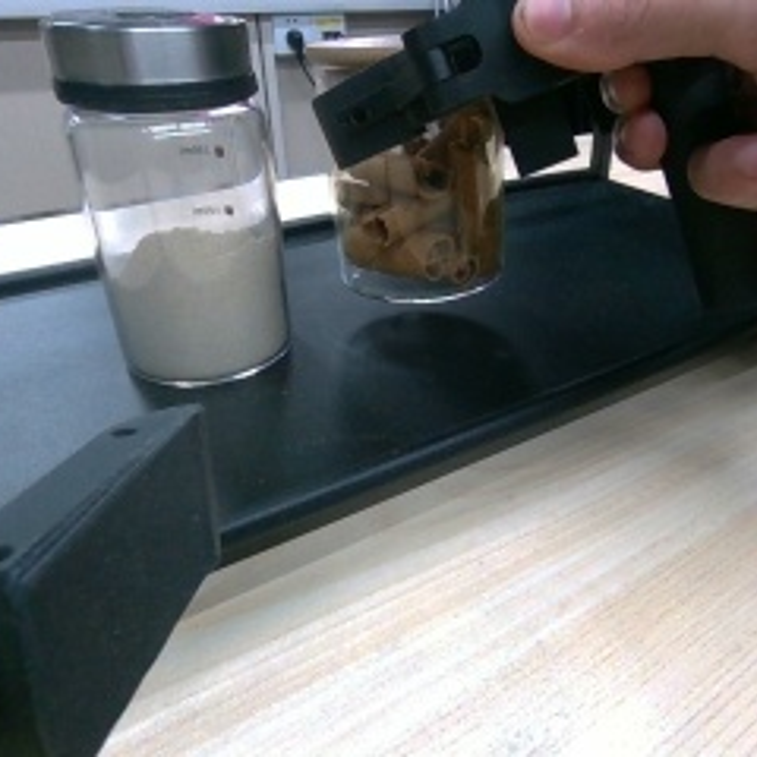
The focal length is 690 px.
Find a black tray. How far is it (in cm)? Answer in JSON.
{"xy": [411, 386], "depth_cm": 24.0}
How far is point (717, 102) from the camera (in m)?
0.198
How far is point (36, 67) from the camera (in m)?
1.352
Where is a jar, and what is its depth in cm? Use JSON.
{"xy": [152, 70], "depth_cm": 18.9}
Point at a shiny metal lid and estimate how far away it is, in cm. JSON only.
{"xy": [115, 48], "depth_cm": 18.6}
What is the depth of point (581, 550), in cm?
18.0
